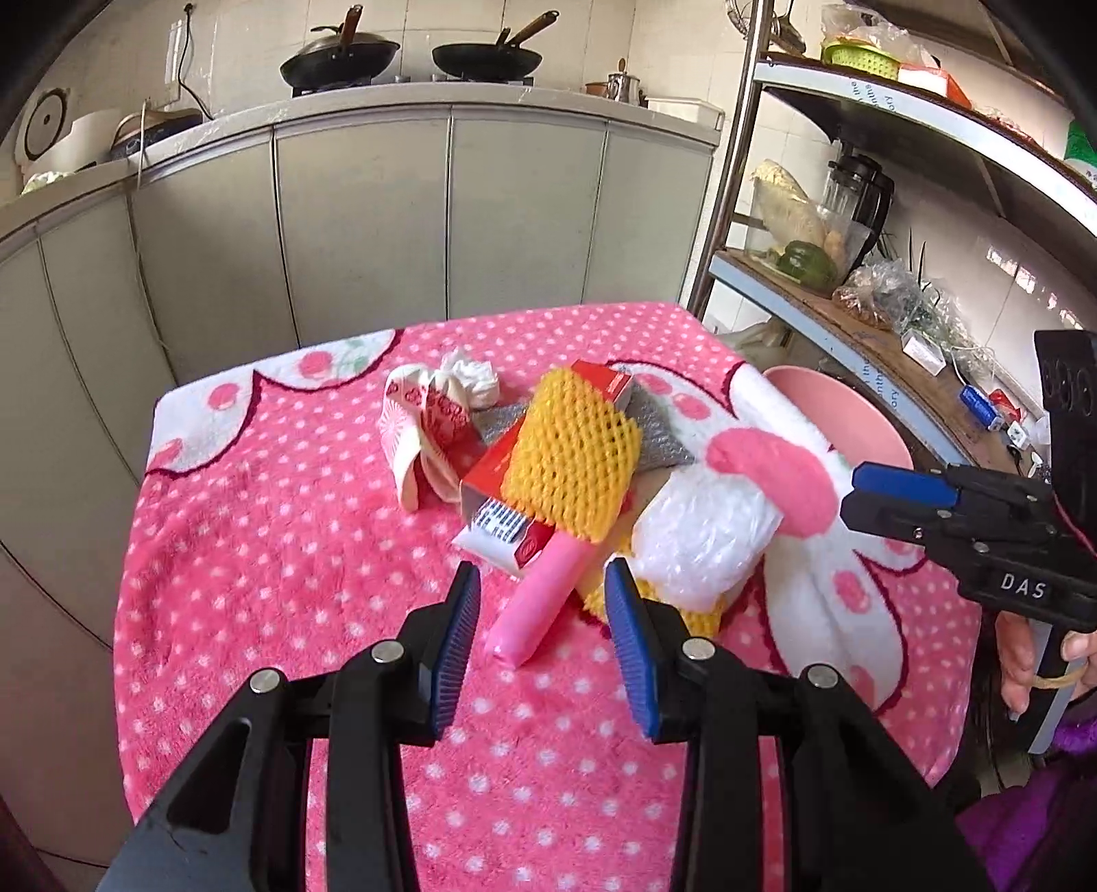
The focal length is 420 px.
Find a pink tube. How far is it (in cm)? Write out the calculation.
Position in the image: (541, 606)
Edges: (518, 585), (558, 610)
Size in pixels = sqrt((558 - 518)^2 + (610 - 585)^2) = 47 px
Real size: about 2.1 cm
Distance from the camera = focal length * real size / size in pixels = 420 * 2.1 / 47 = 18.8 cm
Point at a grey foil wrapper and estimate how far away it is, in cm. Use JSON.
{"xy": [657, 428], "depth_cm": 28.3}
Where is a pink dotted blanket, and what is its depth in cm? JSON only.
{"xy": [273, 549], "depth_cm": 18.7}
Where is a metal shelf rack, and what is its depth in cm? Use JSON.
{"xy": [856, 329], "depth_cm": 46.5}
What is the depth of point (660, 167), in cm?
93.4
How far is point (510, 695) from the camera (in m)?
0.157
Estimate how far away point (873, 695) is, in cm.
15.0
